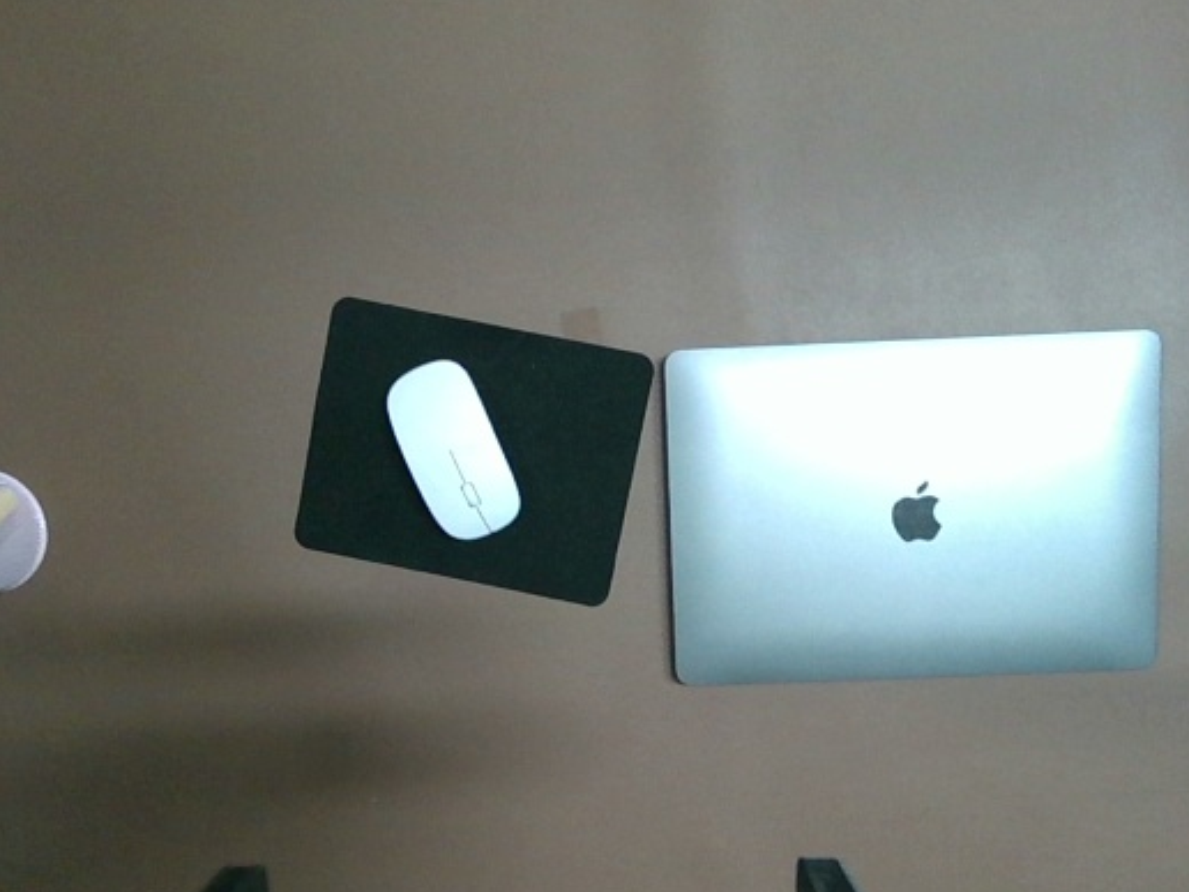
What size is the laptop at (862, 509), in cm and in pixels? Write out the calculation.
True size ≈ 30.3 cm
Opposite edges: (670, 517), (1158, 498)
Apparent size = √((1158 - 670)² + (517 - 498)²) = 488 px
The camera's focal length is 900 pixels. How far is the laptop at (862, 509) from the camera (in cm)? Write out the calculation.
Depth = focal length · true size / apparent size = 900 · 30.3 / 488 = 55.9 cm
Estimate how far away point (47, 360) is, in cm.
57.1
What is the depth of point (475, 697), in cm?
58.3
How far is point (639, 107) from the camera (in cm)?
54.3
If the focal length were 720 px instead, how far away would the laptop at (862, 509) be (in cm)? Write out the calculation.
Depth = focal length · true size / apparent size = 720 · 30.3 / 488 = 44.7 cm
